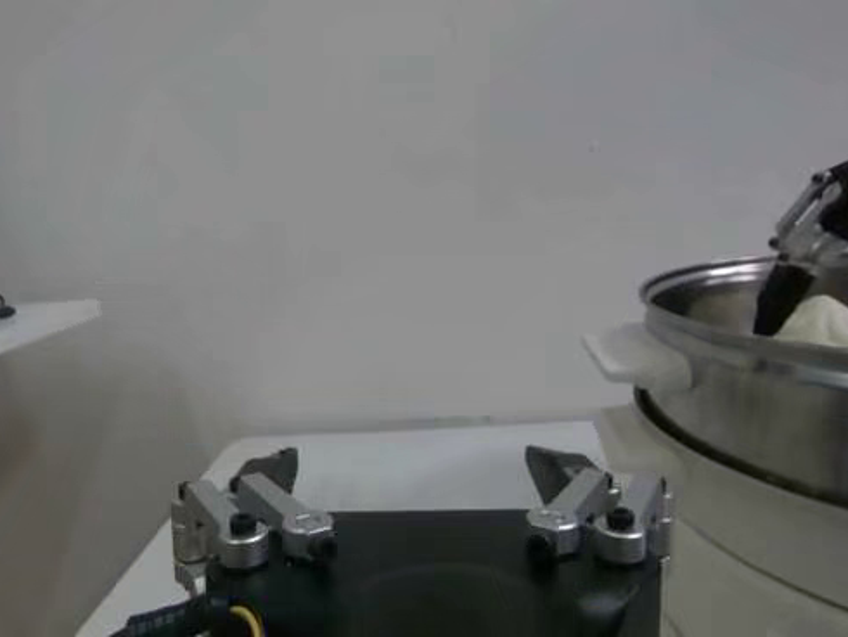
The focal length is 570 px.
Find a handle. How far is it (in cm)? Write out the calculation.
Position in the image: (639, 360)
Opposite edges: (592, 357), (684, 357)
Span in the image = 684 - 592 = 92 px
Actual span ~ 5.0 cm
Distance from the camera = focal length * actual span / span in the image = 570 * 5.0 / 92 = 31.0 cm
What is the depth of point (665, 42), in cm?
61.0
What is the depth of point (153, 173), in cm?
70.9
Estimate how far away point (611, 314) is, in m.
0.69
